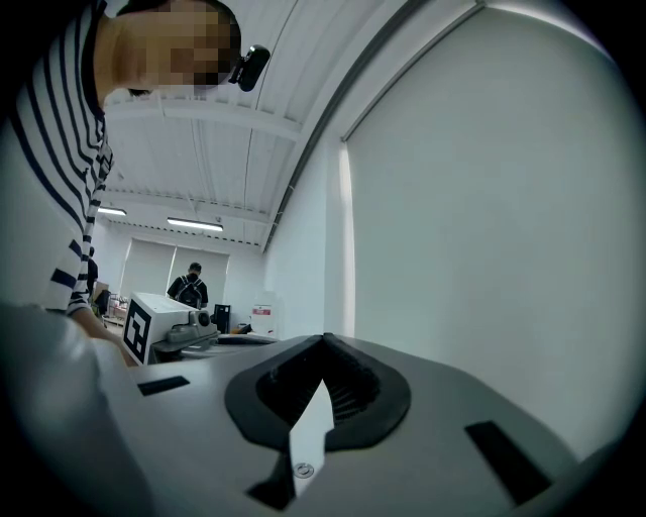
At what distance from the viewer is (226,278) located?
3644 mm

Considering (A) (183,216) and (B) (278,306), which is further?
(A) (183,216)

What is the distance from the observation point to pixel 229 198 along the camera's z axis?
7.533ft

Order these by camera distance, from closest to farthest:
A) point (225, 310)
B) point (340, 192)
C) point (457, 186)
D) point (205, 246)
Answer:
point (457, 186)
point (340, 192)
point (225, 310)
point (205, 246)

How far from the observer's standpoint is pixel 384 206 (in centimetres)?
66.3

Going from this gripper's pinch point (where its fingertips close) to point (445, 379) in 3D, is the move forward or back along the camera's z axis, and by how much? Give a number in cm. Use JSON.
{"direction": "back", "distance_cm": 5.8}

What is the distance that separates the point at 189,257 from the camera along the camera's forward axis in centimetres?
343.4

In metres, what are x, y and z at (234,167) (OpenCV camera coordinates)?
(-1.190, -1.203, 1.700)

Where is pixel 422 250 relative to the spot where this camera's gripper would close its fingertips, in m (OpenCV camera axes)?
(0.341, -0.073, 0.357)

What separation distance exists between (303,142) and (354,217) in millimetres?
1060

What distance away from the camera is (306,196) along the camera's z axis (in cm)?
128.3

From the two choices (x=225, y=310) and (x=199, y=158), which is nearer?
(x=199, y=158)

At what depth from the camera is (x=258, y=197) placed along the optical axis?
92.41 inches

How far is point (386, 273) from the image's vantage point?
593 mm

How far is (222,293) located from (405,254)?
4378 millimetres

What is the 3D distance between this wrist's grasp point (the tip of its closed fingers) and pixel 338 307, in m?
0.636

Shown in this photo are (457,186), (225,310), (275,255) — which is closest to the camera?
(457,186)

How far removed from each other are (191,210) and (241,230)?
1286 millimetres

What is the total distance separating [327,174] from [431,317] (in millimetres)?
960

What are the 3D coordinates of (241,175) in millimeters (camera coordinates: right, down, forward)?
(-1155, -1155, 1853)

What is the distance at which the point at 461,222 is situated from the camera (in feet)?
1.155

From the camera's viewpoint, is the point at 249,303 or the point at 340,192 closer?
the point at 340,192

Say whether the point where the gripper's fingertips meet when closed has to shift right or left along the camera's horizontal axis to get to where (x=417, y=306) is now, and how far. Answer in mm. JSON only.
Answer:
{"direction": "right", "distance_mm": 314}

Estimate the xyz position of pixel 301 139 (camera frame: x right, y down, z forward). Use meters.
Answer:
(-0.217, -1.136, 1.260)

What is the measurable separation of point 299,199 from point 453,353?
163.5 cm

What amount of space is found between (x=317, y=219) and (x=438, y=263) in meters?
0.703

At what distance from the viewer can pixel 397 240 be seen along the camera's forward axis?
56.9 centimetres
